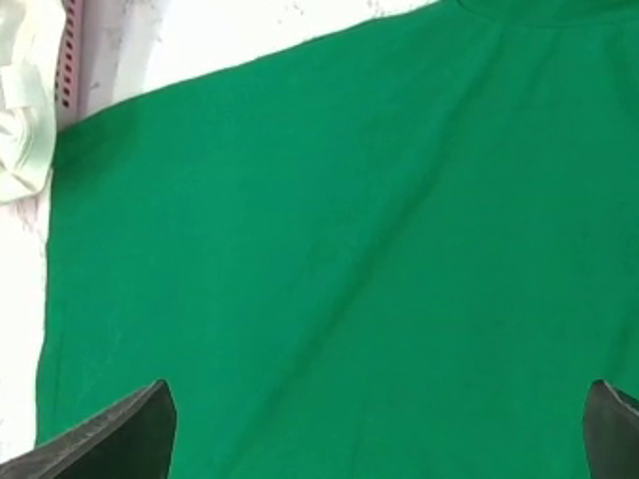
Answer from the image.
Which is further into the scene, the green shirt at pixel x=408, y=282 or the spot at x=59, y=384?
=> spot at x=59, y=384
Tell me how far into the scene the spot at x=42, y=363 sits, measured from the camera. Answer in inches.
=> 23.8
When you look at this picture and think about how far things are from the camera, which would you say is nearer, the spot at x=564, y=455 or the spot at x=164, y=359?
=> spot at x=564, y=455
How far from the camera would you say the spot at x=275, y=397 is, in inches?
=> 18.3
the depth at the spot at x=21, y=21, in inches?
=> 21.4
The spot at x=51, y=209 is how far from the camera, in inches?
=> 25.1
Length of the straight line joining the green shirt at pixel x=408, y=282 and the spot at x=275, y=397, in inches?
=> 4.6
